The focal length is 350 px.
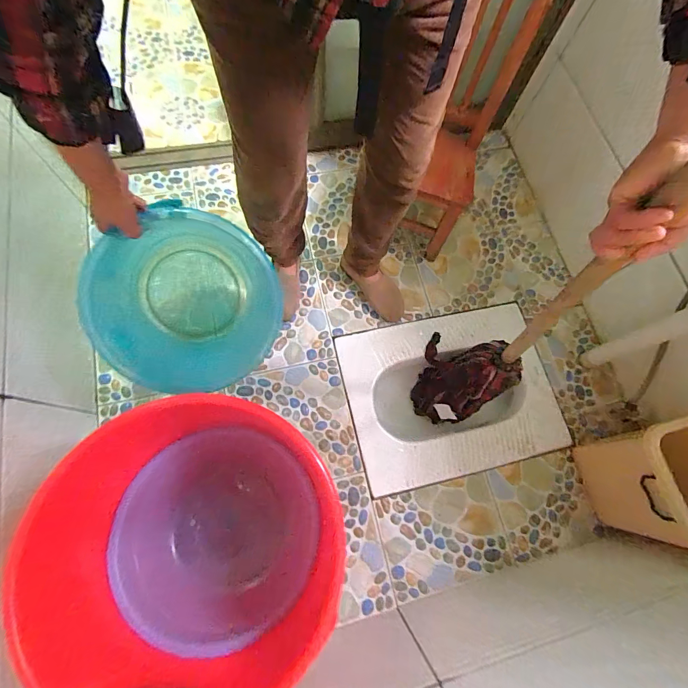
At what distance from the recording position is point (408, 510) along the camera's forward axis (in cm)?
85.8

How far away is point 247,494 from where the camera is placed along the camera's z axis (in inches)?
28.86

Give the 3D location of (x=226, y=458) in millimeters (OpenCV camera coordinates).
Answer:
(-241, 236, 729)

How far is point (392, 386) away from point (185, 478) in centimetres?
60.2

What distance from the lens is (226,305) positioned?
935mm

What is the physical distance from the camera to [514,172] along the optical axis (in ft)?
3.868

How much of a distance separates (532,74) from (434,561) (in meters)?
1.333

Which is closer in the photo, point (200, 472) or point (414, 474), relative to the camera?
point (200, 472)

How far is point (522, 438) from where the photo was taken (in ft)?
3.132

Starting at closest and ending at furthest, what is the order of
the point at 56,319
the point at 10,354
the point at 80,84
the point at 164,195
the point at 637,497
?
1. the point at 80,84
2. the point at 10,354
3. the point at 56,319
4. the point at 637,497
5. the point at 164,195

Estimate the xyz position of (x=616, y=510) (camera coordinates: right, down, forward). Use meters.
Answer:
(0.676, 0.413, 0.882)

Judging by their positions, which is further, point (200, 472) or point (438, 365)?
point (438, 365)

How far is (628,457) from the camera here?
912mm

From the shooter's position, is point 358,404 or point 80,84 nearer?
point 80,84

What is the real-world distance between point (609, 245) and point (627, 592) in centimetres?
83.1

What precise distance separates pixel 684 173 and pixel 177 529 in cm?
83.4

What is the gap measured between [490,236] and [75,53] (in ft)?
3.509

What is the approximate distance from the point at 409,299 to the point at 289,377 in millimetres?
408

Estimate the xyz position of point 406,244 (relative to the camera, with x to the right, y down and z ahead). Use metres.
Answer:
(0.189, -0.300, 1.066)

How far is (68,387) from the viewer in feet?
2.388

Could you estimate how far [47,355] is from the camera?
2.263ft

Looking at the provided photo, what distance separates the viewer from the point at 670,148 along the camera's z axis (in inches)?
11.80

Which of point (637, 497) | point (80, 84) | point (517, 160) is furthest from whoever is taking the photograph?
point (517, 160)
